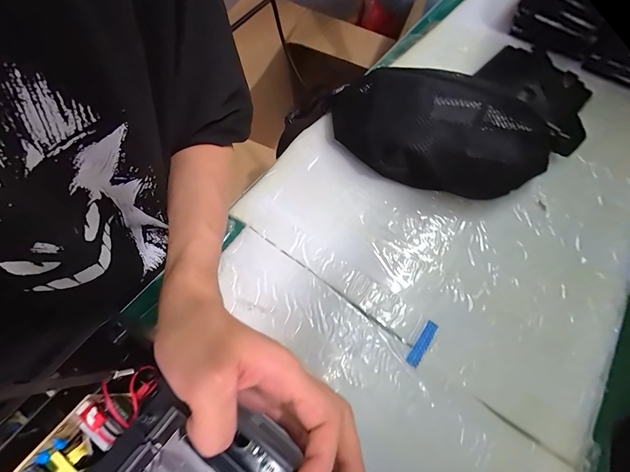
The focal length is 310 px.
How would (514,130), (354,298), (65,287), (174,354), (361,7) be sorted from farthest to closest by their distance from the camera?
(361,7) > (514,130) > (354,298) > (65,287) > (174,354)

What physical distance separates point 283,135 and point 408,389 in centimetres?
39.5

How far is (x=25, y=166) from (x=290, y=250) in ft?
0.75

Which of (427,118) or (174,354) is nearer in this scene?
(174,354)

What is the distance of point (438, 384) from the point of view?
0.30 meters

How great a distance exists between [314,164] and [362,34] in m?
1.01

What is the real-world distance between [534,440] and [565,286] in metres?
0.17

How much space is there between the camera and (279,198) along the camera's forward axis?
1.286ft

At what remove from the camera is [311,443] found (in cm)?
16.0

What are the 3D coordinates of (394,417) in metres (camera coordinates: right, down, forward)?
(0.072, 0.165, 0.286)

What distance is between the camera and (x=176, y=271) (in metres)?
0.20

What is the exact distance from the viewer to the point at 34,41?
6.64 inches

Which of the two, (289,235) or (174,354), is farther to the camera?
(289,235)

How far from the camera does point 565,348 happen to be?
31.8 centimetres

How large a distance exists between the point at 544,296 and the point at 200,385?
36.7 cm

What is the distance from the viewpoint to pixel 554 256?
14.52 inches

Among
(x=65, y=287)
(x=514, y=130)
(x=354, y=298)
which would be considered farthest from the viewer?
(x=514, y=130)

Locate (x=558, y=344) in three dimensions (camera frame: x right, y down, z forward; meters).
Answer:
(0.247, 0.110, 0.319)

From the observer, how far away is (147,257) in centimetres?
32.6

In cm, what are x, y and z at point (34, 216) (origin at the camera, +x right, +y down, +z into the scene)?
(-19.1, -1.3, 21.4)

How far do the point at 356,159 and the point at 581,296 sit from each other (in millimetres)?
300

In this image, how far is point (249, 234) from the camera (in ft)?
1.18

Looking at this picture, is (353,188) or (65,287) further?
(353,188)
